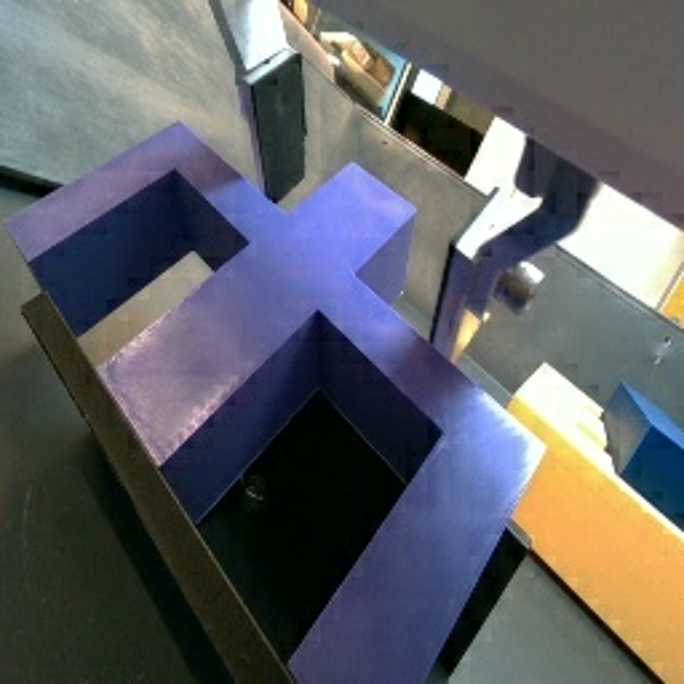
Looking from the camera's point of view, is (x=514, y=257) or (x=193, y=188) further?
(x=193, y=188)

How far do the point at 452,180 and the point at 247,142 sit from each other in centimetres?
29.8

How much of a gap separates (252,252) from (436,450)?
97 mm

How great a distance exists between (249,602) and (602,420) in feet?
1.17

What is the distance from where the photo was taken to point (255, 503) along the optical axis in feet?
0.44

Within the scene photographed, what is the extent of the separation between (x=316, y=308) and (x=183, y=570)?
99mm

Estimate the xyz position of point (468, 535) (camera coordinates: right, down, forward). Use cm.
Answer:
(3.9, 4.3, 12.1)

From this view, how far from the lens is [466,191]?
552 mm

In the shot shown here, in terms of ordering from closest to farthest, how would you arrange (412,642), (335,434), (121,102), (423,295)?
(412,642)
(335,434)
(121,102)
(423,295)

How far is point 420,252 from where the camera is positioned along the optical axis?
572 mm

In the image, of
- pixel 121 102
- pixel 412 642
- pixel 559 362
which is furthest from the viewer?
pixel 559 362

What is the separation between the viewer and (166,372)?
5.66 inches

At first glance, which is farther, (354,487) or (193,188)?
(193,188)

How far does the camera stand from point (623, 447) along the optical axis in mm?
245

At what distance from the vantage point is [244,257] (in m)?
0.17

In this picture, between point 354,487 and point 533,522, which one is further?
point 533,522

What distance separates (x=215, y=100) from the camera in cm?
36.1

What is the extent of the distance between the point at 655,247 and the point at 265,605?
630 millimetres

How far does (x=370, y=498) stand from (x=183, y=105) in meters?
0.29

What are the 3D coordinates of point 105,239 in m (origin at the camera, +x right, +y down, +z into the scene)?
(-0.108, -0.036, 0.195)

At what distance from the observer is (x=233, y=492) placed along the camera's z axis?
0.14 metres

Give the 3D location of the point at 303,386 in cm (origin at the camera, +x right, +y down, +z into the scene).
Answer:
(-1.3, 1.4, 17.8)

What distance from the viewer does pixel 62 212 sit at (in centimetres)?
18.7
